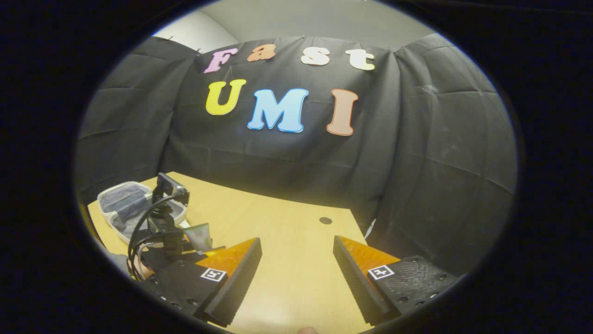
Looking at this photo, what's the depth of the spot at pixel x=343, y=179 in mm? Roughly 785 mm
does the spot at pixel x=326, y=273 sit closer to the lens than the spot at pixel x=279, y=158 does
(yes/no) Yes
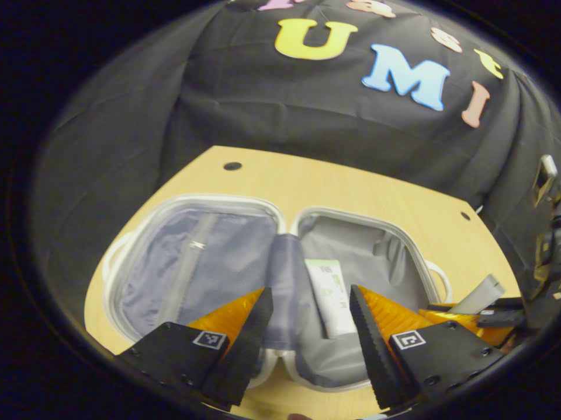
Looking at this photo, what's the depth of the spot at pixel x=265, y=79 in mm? Roughly 689 mm
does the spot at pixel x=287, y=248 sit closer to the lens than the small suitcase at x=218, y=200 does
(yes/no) Yes
